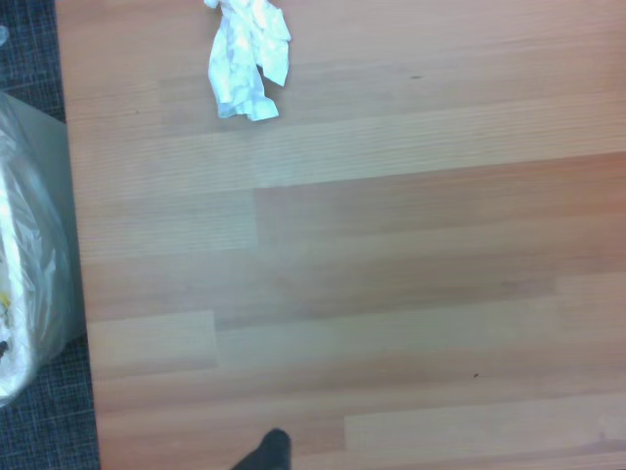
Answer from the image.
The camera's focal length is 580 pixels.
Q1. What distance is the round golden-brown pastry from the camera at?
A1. round golden-brown pastry not visible

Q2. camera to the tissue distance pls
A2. 42.2 cm

